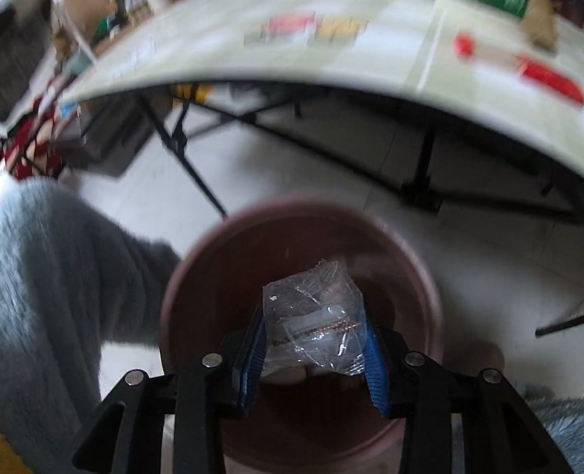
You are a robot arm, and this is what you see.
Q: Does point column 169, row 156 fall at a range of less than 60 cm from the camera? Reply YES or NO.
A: NO.
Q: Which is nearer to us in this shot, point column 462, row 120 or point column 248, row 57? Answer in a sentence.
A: Pretty sure it's point column 462, row 120.
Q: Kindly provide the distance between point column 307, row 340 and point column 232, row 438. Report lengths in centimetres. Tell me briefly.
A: Best guess: 16.7 cm.
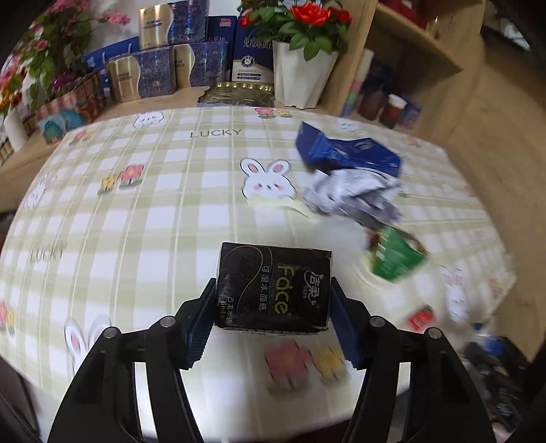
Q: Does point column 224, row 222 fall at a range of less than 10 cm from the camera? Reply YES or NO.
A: NO.
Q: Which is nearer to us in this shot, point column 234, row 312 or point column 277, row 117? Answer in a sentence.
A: Pretty sure it's point column 234, row 312.
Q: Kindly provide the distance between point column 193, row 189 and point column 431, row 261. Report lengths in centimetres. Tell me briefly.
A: Best guess: 36.0 cm.
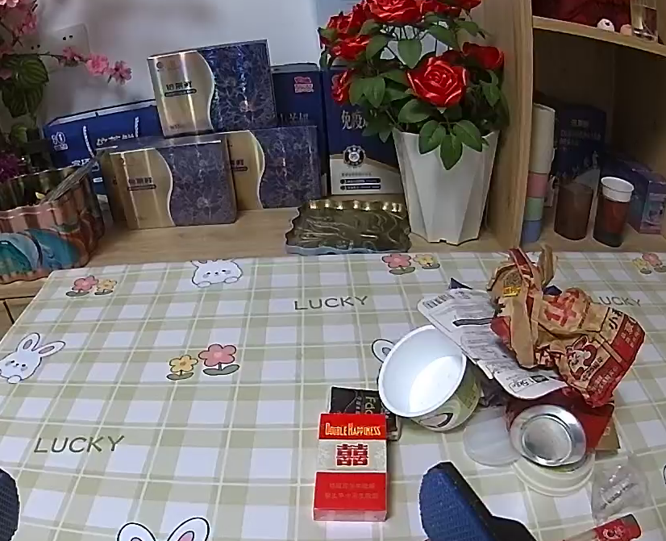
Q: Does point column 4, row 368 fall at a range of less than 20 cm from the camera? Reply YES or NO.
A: NO.
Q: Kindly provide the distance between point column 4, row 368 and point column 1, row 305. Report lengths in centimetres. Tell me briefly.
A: Best guess: 32.7 cm.
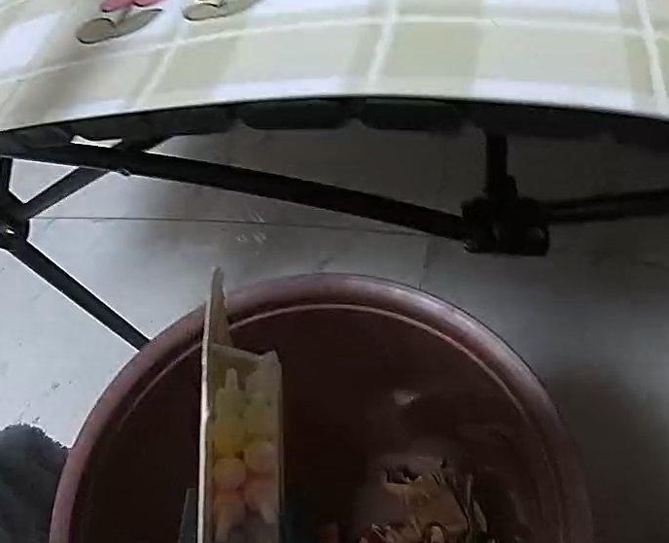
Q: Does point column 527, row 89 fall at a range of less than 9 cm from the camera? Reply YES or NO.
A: NO.
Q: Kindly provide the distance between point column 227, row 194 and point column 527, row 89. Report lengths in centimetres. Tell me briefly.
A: Best guess: 71.9 cm.
